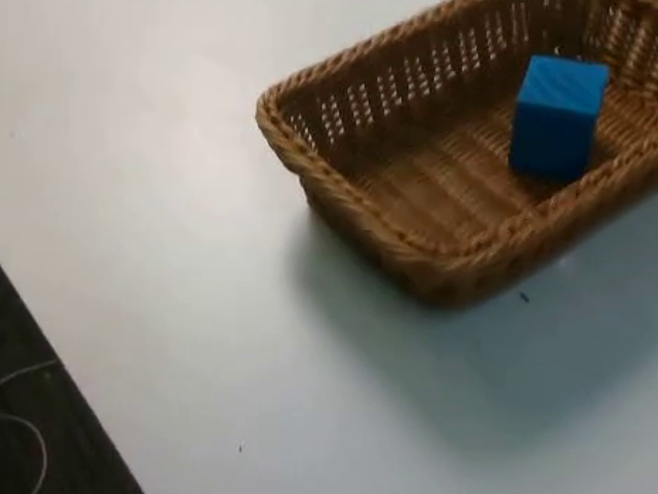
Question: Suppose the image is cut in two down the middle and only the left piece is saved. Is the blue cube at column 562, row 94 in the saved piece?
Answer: no

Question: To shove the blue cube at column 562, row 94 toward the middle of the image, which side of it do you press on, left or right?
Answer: right

